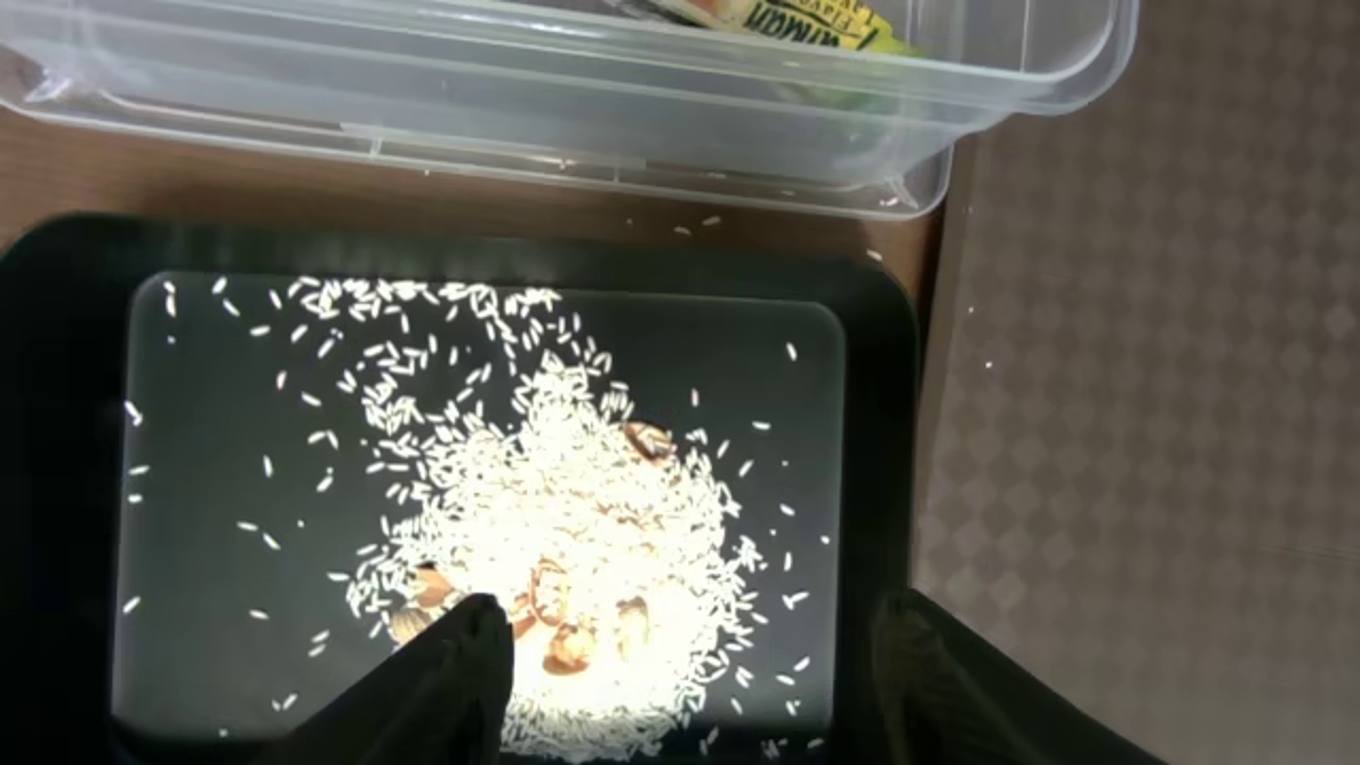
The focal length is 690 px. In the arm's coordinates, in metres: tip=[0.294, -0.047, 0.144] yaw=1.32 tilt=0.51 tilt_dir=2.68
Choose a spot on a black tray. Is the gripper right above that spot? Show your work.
Black tray: pixel (77, 266)
Going straight down, the gripper lands at: (632, 495)
Error right in the picture ≈ -0.170 m
Error up in the picture ≈ 0.071 m
Picture right, in the arm's axes = (cos(yaw), sin(yaw)) = (cos(1.32), sin(1.32)) = (0.248, 0.969)
Picture up, in the arm's axes = (-sin(yaw), cos(yaw)) = (-0.969, 0.248)
Move = error right × picture right + error up × picture up = -0.170 × (0.248, 0.969) + 0.071 × (-0.969, 0.248) = (-0.111, -0.147) m
New position = tip + move = (0.294, -0.047) + (-0.111, -0.147) = (0.183, -0.194) m
Distance to move = √((-0.111)² + (-0.147)²) = 0.184 m
Lined up (within 0.02 m)? 0.184 ≥ 0.02, so no
